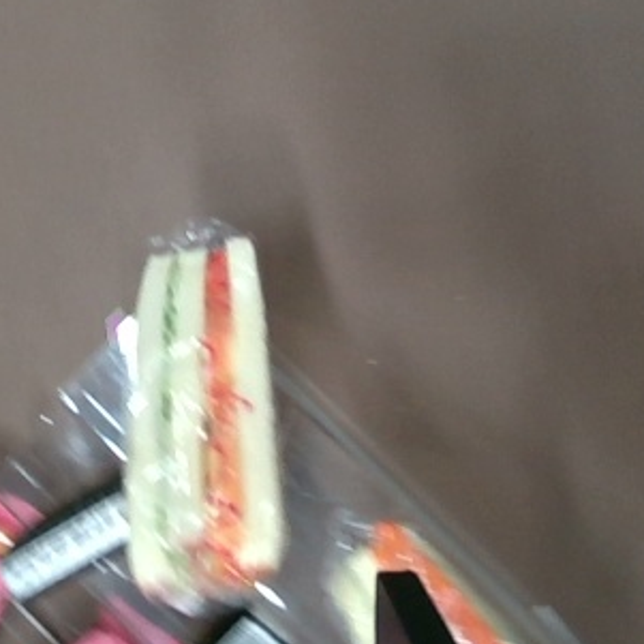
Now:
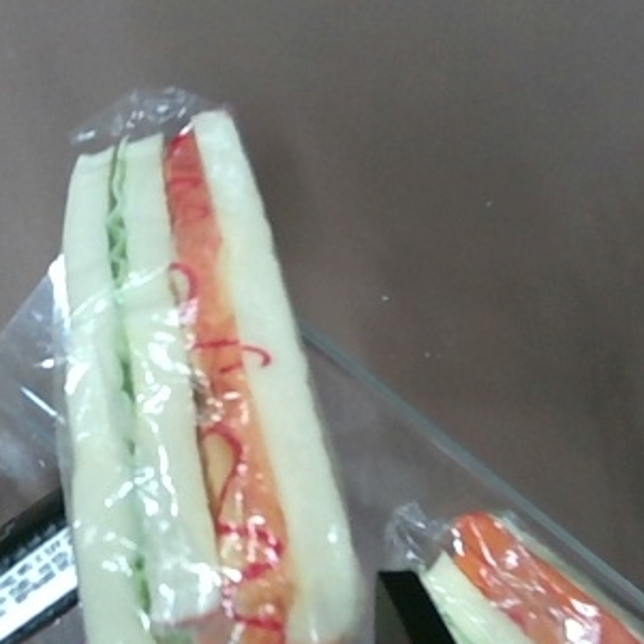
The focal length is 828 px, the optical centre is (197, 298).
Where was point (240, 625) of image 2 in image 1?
[212, 550]
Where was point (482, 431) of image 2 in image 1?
[436, 471]
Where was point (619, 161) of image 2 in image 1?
[564, 275]
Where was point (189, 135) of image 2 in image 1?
[223, 256]
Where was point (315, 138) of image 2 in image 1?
[330, 233]
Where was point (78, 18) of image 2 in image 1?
[161, 126]
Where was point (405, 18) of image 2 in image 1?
[408, 150]
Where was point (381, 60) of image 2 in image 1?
[386, 180]
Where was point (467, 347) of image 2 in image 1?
[431, 405]
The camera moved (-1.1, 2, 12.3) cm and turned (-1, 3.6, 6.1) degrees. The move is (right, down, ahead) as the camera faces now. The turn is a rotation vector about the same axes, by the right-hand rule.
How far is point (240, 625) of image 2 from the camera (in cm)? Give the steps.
In image 1: (212, 550)
Lens distortion: small
With the camera's turn undone = (212, 550) rotated by (1, -3.6, -6.1) degrees = (186, 534)
Disparity in y = 534 - 625 = -91 px
Pixels from centre = 534 - 298 = 236 px
Depth = (focal length * move down - pixels from centre * move ahead) / disparity = (828 * 2 - 236 * 12.3) / (-91) = (1656 - 2902.8) / (-91) = -1246.8 / (-91) = 13.7 cm
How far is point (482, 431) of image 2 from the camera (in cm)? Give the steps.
In image 1: (436, 471)
Lens distortion: small
With the camera's turn undone = (436, 471) rotated by (1, -3.6, -6.1) degrees = (396, 430)
Disparity in x = 396 - 482 = -86 px
Pixels from centre = 396 - 197 = 199 px
Depth = (focal length * move right - pixels from centre * move ahead) / disparity = (828 * (-1.1) - 199 * 12.3) / (-86) = (-910.8 - 2447.7) / (-86) = -3358.5 / (-86) = 39.1 cm
